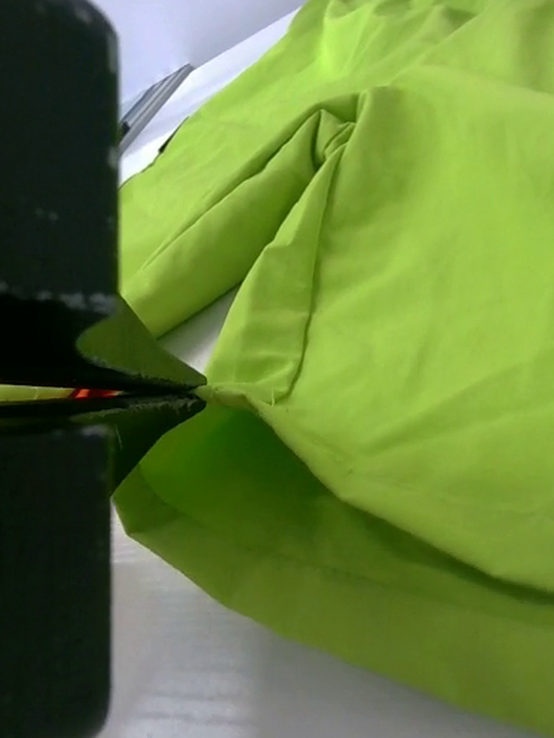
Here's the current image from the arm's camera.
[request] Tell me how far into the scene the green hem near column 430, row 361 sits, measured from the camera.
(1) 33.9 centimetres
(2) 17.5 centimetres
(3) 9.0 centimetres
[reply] 2
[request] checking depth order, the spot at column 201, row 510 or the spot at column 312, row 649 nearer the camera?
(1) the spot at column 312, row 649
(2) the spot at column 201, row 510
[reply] 1
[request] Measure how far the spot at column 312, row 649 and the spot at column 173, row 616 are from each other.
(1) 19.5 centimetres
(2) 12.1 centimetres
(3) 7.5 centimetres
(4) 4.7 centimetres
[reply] 4
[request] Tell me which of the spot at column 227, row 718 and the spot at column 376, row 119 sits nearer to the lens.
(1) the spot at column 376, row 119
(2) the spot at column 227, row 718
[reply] 2
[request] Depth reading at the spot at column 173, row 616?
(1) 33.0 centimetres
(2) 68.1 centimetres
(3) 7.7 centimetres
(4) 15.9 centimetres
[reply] 4
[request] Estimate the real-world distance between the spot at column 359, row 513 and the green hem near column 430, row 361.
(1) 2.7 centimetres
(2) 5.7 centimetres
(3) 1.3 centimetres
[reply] 2
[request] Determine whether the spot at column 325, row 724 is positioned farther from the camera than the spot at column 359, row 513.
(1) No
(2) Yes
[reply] 1
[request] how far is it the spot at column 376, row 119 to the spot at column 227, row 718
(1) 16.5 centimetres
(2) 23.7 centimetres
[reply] 2
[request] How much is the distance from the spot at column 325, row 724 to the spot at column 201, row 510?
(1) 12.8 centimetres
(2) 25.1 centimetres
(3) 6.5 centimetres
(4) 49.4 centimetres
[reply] 3
